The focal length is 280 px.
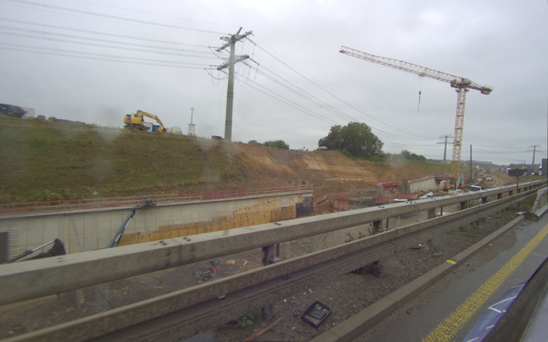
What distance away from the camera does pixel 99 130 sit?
151ft

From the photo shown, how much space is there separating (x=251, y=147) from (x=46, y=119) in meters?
43.8

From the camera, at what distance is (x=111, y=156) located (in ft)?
139

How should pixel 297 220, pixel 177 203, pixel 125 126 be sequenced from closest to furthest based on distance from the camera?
pixel 177 203
pixel 297 220
pixel 125 126

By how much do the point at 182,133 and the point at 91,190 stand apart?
26.2 meters

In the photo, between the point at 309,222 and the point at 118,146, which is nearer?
the point at 118,146

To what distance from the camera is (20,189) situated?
1258 inches

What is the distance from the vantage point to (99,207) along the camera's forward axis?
3230 cm

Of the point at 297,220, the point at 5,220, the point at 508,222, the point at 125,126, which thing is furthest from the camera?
the point at 125,126

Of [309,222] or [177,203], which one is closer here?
[177,203]

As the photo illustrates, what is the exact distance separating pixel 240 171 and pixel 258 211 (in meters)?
9.54

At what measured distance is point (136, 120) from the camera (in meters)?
55.1

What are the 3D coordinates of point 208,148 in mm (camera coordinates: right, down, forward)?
(-11993, -3716, 55291)

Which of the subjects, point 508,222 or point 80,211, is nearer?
point 508,222

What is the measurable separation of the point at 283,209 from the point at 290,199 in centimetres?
253

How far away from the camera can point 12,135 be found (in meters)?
37.9

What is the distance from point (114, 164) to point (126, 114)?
16750 mm

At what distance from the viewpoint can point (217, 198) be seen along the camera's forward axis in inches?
1645

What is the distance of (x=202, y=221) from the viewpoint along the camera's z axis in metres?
40.3

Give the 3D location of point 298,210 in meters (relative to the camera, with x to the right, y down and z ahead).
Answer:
(5.37, 7.65, 52.92)

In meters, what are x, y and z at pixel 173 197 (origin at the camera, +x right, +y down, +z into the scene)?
(-12.86, 3.77, 37.59)

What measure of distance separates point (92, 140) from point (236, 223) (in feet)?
82.8

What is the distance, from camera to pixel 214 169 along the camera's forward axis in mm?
49929
